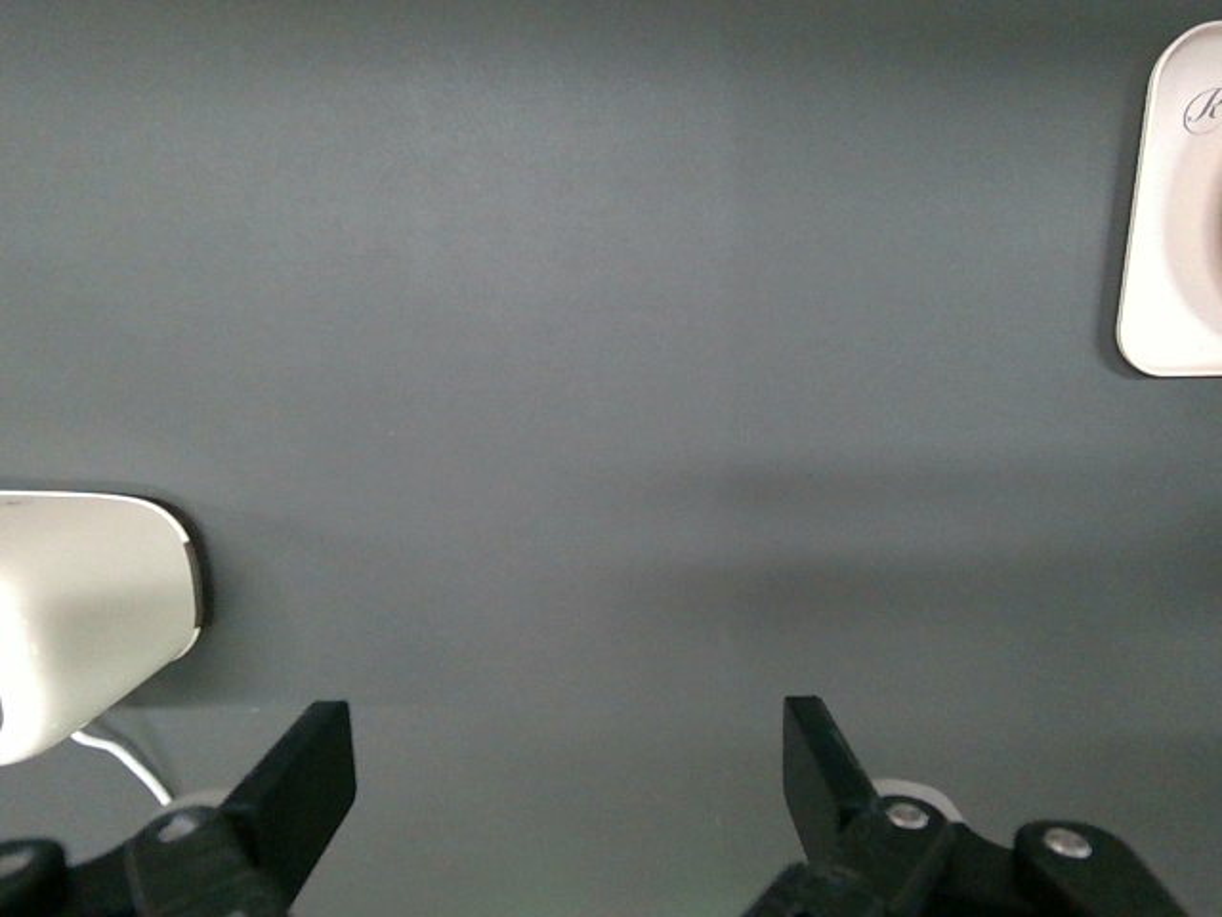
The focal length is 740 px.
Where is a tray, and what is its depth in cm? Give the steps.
Location: (1175, 232)
Edges: (1168, 46), (1168, 375)
Apparent span = 375 - 46 = 329 px
Real span ≈ 20.9 cm
Depth = focal length * real span / apparent span = 740 * 20.9 / 329 = 47.0 cm
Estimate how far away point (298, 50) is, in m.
0.49
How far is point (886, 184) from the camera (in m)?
0.49
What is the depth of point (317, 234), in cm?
51.6
